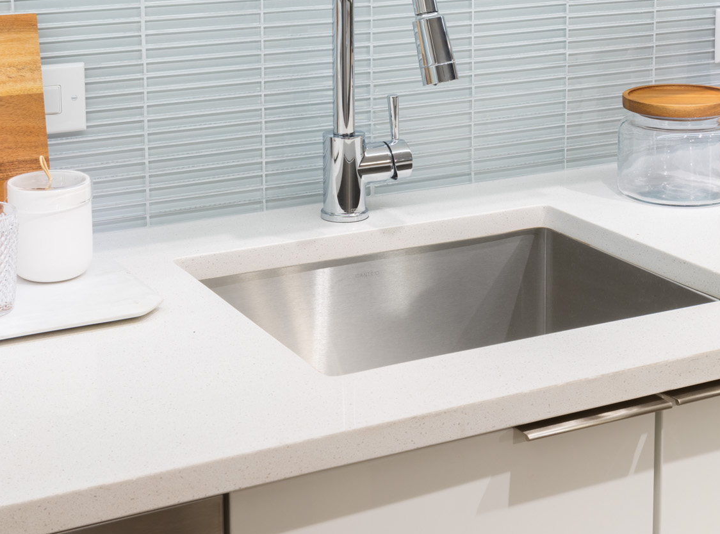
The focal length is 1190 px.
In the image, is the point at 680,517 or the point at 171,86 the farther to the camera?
the point at 171,86

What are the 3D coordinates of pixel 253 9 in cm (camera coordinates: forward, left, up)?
(154, 14, 33)

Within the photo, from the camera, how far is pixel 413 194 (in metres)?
1.70

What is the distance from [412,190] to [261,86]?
279 millimetres

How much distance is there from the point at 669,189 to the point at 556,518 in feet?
2.26

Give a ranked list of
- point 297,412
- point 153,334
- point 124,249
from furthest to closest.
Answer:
point 124,249 > point 153,334 > point 297,412

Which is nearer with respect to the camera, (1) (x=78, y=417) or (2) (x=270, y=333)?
(1) (x=78, y=417)

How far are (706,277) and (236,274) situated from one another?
567mm

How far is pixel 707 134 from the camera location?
1.62 m

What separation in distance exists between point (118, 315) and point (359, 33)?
58 centimetres

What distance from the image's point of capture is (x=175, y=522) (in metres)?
0.95

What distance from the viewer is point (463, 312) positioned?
1.64 m

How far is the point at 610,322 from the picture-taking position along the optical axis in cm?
132

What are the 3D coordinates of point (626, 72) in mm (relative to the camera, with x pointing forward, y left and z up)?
(1817, -414, 301)

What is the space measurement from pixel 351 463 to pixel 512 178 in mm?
868

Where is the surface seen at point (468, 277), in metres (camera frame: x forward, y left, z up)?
(1.63, -0.15, -0.01)

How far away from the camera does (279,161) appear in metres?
1.63

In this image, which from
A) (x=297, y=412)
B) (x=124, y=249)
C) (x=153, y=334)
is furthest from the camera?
(x=124, y=249)

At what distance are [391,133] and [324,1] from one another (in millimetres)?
199

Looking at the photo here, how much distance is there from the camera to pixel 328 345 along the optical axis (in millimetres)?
1549

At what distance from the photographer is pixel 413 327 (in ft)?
5.27

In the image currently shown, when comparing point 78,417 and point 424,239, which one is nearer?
point 78,417

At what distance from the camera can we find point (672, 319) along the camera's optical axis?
3.94 feet
